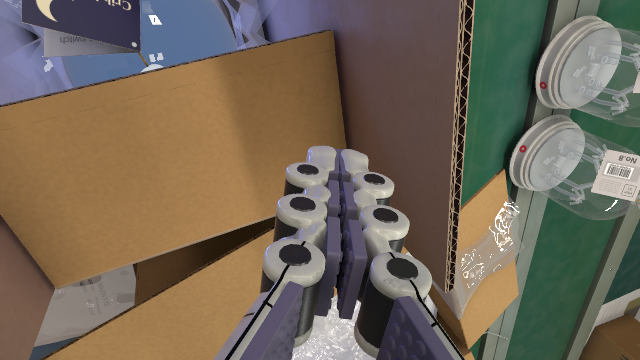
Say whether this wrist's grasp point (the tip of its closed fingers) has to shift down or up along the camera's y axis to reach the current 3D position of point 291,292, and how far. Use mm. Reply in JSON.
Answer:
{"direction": "down", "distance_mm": 20}

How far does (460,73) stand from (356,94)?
10.8cm

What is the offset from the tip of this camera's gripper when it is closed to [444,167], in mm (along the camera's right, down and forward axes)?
(55, -10, 37)

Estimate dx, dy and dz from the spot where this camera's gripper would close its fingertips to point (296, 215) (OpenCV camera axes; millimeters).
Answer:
(-12, 6, -43)

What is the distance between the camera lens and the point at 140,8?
26.8cm

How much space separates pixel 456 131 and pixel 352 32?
0.336 feet

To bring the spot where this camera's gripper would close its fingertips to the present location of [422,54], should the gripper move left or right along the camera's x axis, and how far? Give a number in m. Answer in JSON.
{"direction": "right", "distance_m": 0.041}

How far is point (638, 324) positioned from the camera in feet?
4.433

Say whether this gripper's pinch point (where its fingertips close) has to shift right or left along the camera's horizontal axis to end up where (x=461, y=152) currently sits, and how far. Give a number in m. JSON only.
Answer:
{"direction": "right", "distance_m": 0.061}

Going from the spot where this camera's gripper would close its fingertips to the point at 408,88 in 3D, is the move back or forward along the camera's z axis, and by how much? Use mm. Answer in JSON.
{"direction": "forward", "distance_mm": 45}

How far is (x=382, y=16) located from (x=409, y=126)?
5.8 centimetres

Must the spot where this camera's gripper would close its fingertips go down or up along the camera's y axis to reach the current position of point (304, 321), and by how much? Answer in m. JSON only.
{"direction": "down", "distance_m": 0.030}

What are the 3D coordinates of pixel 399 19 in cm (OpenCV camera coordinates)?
(3.8, -7.7, 18.3)

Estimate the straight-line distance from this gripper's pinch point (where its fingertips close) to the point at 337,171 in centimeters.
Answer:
1.3

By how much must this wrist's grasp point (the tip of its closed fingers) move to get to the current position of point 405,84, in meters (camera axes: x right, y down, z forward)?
(0.038, -0.053, 0.047)

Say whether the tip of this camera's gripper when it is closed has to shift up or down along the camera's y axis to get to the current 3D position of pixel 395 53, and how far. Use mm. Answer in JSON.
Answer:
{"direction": "up", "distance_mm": 69}

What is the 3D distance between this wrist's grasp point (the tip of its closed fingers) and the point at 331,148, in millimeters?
18

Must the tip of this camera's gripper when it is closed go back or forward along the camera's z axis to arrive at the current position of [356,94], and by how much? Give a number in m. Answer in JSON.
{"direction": "forward", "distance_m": 0.110}

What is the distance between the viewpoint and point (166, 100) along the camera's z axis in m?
0.244

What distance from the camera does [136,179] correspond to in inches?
10.29
